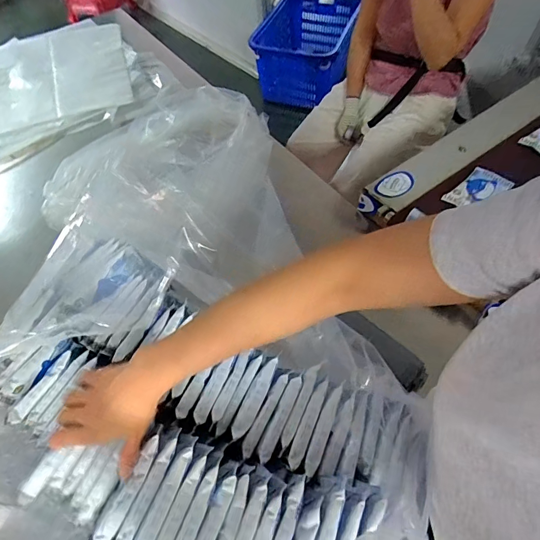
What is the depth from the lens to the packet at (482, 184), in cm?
85.3
